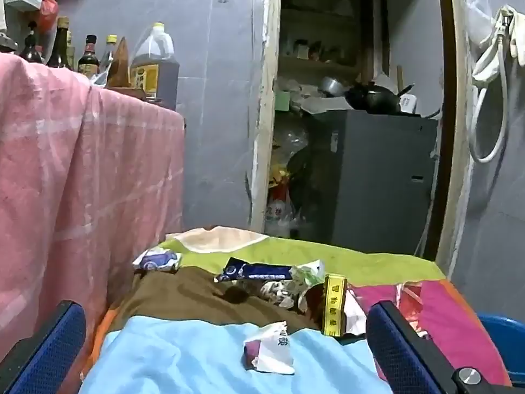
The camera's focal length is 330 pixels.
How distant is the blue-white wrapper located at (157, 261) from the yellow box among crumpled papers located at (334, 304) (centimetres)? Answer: 22.2 cm.
